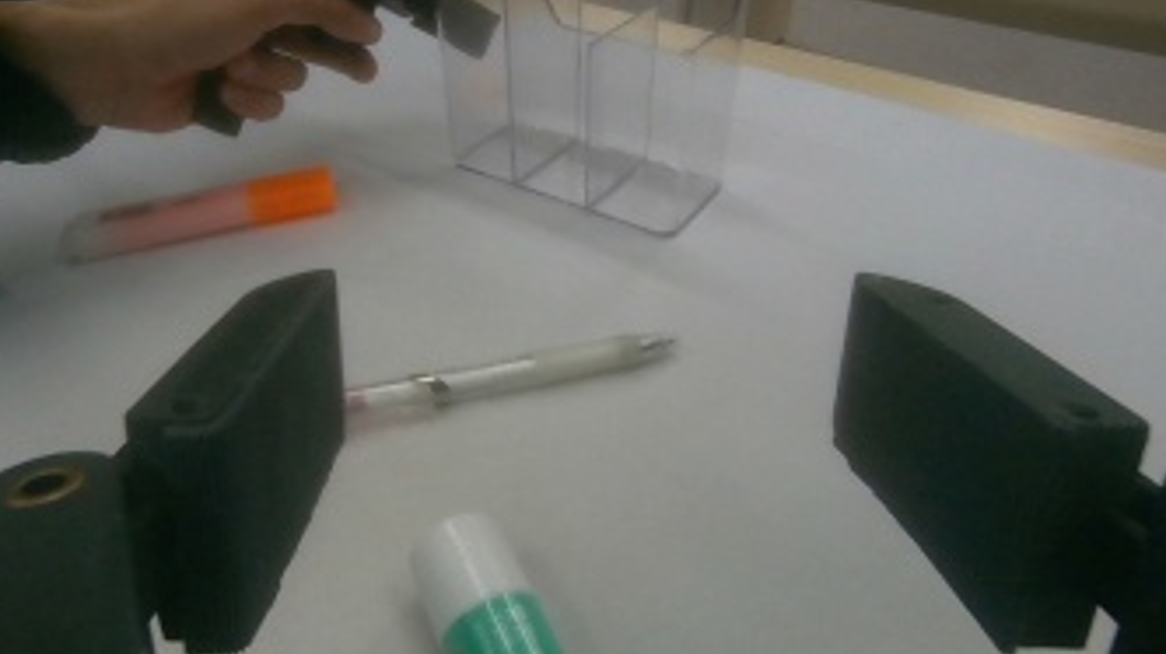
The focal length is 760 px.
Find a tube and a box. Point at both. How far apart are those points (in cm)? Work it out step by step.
Tube: pixel (495, 620), depth ≈ 17.3 cm
Box: pixel (593, 82), depth ≈ 31.1 cm
Difference in the image plane ≈ 16.0 cm
Depth difference = 31.1 − 17.3 = 13.8 cm
Distance = √(difference in the image plane² + depth difference²) = √(16.0² + 13.8²) = 21.1 cm
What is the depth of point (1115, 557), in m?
0.065
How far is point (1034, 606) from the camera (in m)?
0.069
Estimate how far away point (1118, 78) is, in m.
1.869
